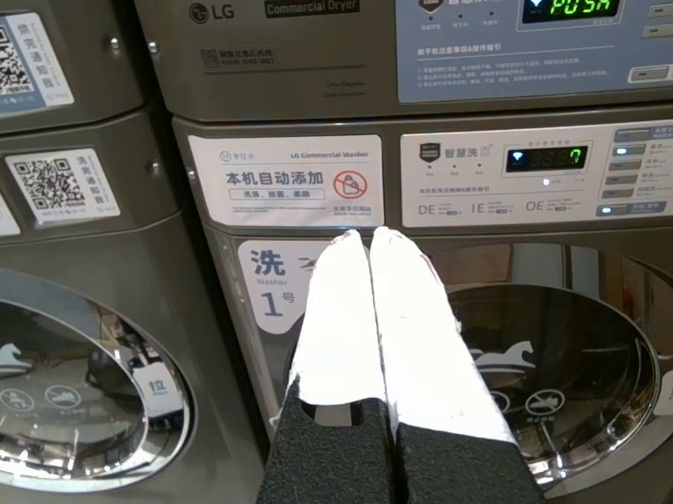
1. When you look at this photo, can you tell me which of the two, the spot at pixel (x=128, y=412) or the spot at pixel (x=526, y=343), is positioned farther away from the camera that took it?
The spot at pixel (x=128, y=412)
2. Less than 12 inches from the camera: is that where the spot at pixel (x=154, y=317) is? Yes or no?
No
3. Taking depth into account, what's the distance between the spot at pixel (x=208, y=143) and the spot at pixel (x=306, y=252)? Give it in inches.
~6.0 inches
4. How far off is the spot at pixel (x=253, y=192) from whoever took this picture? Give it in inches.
~22.4 inches
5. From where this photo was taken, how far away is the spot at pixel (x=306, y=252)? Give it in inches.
~24.0 inches
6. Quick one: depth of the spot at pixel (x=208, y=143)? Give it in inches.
~21.4 inches
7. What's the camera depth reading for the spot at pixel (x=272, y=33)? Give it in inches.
~18.3 inches
